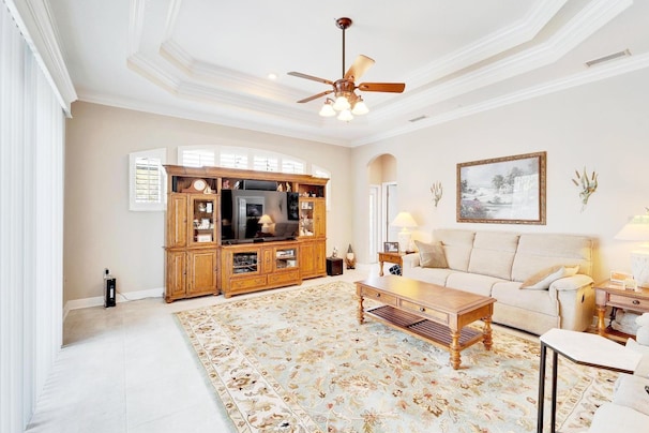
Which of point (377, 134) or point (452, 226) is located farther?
point (377, 134)

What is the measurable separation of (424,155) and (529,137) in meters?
1.76

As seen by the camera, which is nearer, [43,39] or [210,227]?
[43,39]

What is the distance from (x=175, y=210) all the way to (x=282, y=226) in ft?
6.13

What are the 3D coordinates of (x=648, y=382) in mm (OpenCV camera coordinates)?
(1743, 890, 1567)

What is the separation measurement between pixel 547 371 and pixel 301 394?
218 centimetres

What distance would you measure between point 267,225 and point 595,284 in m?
4.78

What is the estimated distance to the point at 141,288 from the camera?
479 centimetres

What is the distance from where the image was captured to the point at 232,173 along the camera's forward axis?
16.6 feet

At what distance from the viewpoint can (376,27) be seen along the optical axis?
332cm

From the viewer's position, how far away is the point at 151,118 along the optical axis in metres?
4.86

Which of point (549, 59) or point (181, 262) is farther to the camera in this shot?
point (181, 262)

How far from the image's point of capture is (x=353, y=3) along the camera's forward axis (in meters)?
2.95

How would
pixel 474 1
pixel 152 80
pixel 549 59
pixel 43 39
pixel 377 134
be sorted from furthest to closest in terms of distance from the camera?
pixel 377 134
pixel 152 80
pixel 549 59
pixel 474 1
pixel 43 39

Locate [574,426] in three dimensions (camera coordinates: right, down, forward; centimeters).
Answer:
(167, 140, 194)

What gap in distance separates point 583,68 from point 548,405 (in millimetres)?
3782

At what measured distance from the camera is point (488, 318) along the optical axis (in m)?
2.97

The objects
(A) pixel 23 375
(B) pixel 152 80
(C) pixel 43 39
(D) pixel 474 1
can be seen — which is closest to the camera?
(A) pixel 23 375

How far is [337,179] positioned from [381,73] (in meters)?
3.07

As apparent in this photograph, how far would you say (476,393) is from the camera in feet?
7.51

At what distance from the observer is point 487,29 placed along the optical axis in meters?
3.29

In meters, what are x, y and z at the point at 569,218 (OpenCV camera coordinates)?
(3.27, 0.02, 3.93)

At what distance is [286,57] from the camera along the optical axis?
13.2 feet
